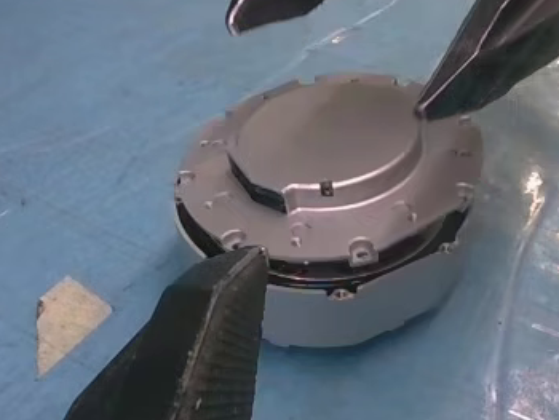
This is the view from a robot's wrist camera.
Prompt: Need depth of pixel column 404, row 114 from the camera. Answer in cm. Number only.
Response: 18.8

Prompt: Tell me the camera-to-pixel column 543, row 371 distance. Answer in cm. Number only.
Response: 18.0

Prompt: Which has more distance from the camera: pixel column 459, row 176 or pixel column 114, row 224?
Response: pixel column 114, row 224

